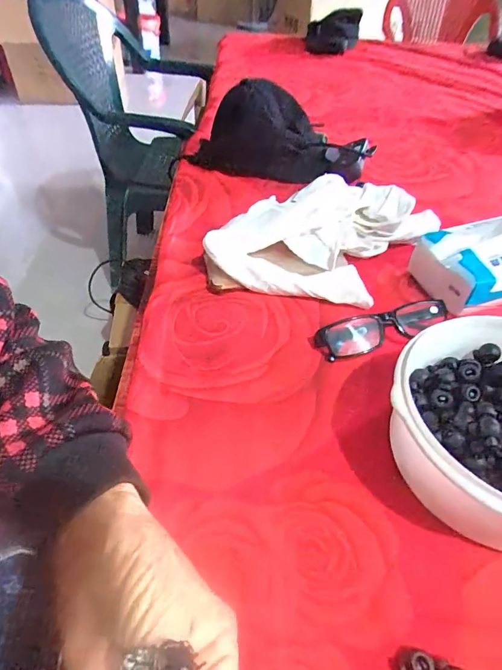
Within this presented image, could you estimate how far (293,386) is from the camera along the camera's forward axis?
0.37 meters

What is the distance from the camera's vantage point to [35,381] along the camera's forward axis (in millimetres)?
251

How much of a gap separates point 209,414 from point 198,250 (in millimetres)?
240

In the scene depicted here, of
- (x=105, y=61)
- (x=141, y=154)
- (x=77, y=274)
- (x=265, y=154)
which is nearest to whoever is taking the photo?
(x=265, y=154)

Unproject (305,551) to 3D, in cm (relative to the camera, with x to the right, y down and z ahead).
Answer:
(3.6, 14.5, 27.6)

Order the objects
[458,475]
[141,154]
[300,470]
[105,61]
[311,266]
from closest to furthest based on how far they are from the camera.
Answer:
[458,475]
[300,470]
[311,266]
[105,61]
[141,154]

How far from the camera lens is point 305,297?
44.9cm

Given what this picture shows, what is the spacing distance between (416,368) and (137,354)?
9.64 inches

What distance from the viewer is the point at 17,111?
222.7 cm

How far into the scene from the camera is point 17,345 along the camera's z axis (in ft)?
0.91

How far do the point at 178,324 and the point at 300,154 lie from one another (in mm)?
378

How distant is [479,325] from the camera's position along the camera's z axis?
0.33 m

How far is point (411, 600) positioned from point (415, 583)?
0.01m

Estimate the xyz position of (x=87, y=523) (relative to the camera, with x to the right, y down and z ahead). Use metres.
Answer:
(-0.080, 0.092, 0.203)

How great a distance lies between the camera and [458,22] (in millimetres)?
2142

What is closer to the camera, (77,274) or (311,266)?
(311,266)

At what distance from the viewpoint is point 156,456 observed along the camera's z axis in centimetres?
31.5

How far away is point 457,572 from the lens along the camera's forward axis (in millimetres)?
266

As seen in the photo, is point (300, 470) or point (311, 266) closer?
point (300, 470)

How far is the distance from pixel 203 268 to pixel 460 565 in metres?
0.37

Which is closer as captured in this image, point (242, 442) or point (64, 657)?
point (64, 657)

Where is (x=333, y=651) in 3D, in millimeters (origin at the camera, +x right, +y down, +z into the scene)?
(47, 182, 237)

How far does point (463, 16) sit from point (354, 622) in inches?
107.04
